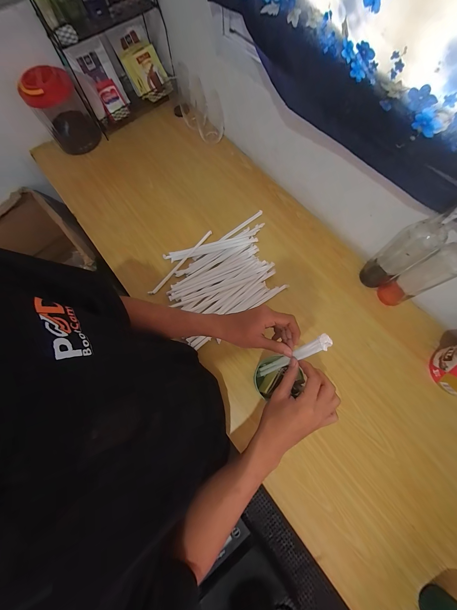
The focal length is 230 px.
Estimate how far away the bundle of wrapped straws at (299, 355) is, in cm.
42.0
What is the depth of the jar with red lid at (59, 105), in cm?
70.9
